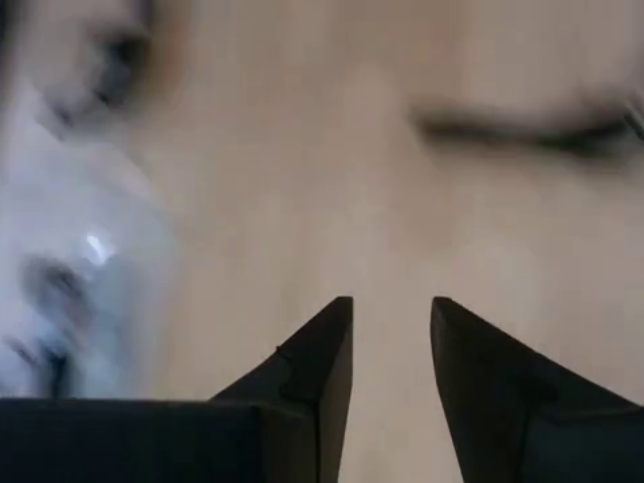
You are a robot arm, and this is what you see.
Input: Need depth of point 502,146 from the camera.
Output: 24.2 cm
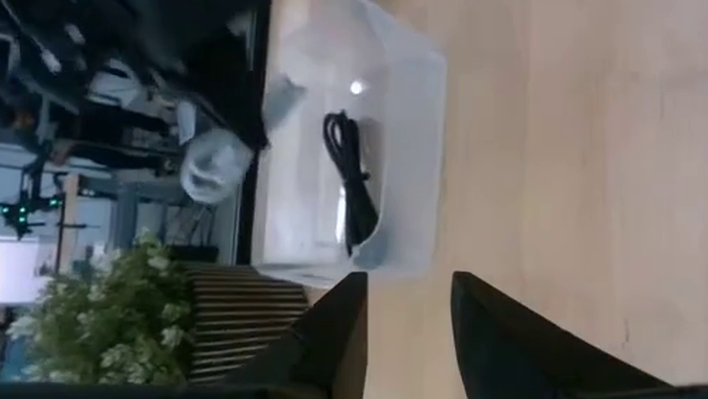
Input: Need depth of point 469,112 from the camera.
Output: 32.4 cm
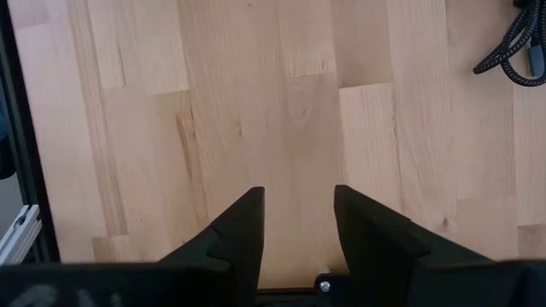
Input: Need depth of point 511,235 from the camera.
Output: 25.5 cm
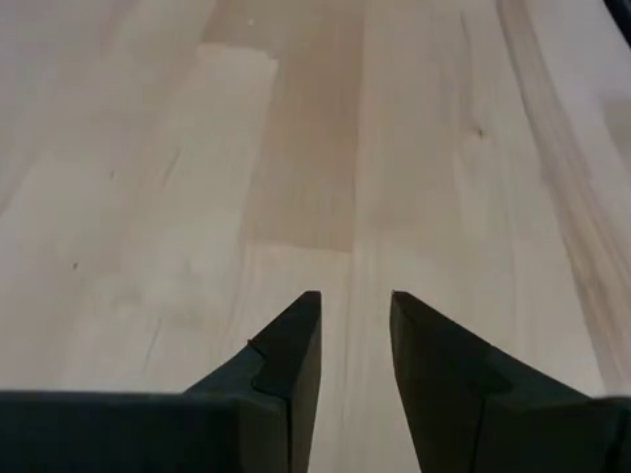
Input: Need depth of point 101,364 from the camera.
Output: 14.2 cm
